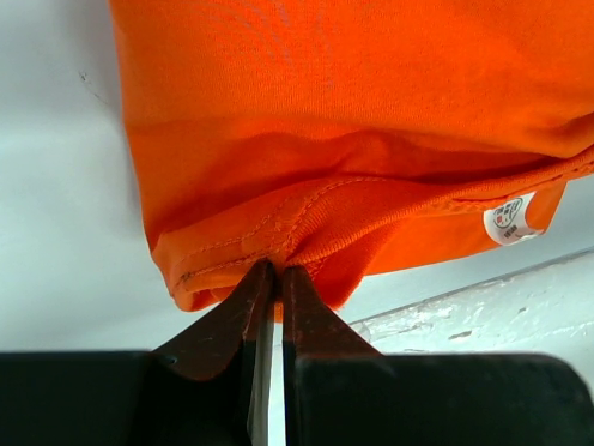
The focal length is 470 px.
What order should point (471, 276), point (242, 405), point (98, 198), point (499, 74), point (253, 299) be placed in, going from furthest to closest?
point (471, 276)
point (98, 198)
point (499, 74)
point (253, 299)
point (242, 405)

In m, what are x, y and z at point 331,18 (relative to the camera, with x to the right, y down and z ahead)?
(0.009, -0.051, 0.117)

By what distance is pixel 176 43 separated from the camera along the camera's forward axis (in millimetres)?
120

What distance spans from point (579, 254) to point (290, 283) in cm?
27.5

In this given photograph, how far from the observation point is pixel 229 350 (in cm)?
8.0

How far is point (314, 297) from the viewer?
0.362ft

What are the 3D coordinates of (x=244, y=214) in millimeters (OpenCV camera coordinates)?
(-17, -3, 155)

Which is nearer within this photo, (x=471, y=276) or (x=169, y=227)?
(x=169, y=227)

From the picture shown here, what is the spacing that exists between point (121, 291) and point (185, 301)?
7.5cm

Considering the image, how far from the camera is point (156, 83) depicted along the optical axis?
13.2cm

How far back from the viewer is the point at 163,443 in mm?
43

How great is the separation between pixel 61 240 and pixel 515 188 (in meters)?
0.188

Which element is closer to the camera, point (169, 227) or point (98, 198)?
point (169, 227)

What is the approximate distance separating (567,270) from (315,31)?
0.941 feet

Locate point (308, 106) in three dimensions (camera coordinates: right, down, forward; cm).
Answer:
(0.3, -3.2, 13.0)

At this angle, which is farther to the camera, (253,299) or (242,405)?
(253,299)

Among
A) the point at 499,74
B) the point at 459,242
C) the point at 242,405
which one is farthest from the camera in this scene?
the point at 459,242

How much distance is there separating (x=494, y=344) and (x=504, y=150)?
0.256 m

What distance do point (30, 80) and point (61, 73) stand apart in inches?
0.42

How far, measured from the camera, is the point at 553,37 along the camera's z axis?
0.126 m

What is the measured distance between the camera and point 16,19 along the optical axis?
0.147 metres

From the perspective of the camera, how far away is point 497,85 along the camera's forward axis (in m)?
0.134

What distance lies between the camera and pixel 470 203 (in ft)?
0.568
